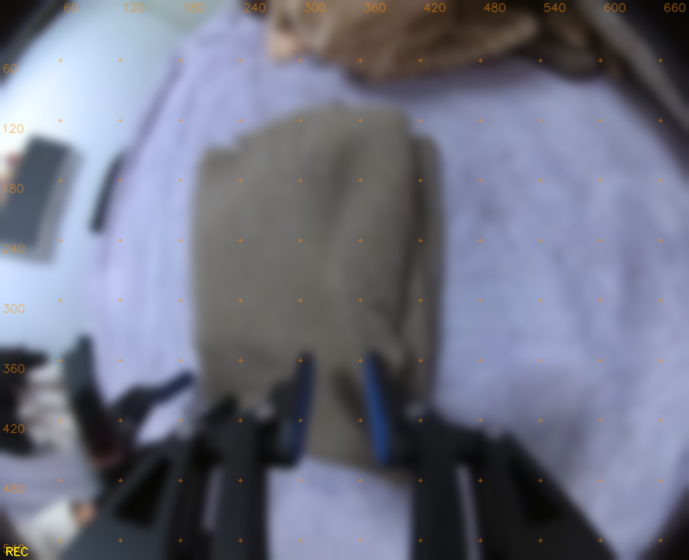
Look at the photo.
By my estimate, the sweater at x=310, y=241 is 16.0 cm from the camera.
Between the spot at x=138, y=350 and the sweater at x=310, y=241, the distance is 41.5 cm.
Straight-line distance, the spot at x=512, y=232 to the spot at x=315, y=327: 13.8 cm.
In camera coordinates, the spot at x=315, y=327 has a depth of 15.7 cm.
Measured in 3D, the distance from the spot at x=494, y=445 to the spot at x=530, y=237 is 13.1 cm.
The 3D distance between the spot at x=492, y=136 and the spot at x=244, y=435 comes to 22.3 cm.
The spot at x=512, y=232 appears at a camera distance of 13.7 cm.
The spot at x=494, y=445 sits 5.8 cm from the camera.
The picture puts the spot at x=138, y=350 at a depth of 36.0 cm.
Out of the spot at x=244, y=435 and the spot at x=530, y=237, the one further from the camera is the spot at x=530, y=237.
